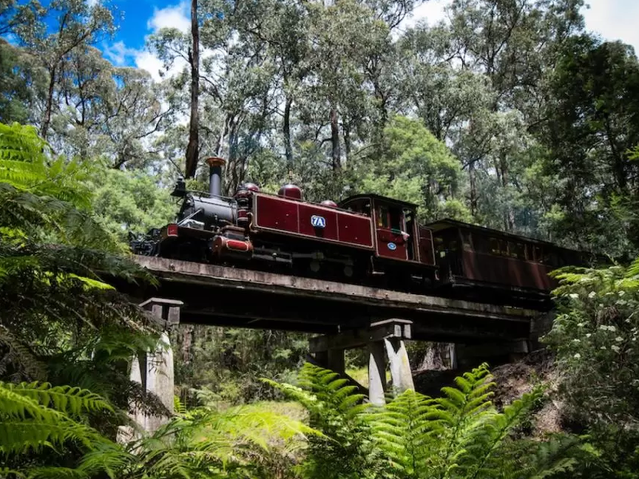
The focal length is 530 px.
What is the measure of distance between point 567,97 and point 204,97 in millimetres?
19415

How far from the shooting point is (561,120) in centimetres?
1538

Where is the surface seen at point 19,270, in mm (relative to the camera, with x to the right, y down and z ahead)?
(-1163, 122, 1978)

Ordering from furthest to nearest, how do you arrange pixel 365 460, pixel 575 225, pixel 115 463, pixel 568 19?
pixel 568 19 → pixel 575 225 → pixel 365 460 → pixel 115 463

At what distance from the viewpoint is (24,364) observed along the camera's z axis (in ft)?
5.42

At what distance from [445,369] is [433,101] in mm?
15924

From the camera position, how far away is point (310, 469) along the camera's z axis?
281cm

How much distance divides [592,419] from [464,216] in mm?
17788

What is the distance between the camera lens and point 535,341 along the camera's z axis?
13.9 meters

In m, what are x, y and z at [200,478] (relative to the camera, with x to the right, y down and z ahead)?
(-0.52, 1.04, 2.26)

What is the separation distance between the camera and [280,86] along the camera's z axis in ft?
84.9

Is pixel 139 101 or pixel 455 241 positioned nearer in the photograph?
pixel 455 241

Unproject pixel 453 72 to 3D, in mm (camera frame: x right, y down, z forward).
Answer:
(7331, -9153, 29408)

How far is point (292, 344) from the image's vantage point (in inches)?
731

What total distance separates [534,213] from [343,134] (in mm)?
12409

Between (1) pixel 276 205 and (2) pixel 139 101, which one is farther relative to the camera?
(2) pixel 139 101

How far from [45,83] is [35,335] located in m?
32.1

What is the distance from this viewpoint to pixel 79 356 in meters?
2.22

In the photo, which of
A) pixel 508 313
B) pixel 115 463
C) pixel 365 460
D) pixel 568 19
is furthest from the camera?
pixel 568 19

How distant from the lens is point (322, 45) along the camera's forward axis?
2536 centimetres

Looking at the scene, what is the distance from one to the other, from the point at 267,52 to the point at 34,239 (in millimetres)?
25521

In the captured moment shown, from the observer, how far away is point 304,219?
11556mm

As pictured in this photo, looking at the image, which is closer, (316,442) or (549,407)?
(316,442)
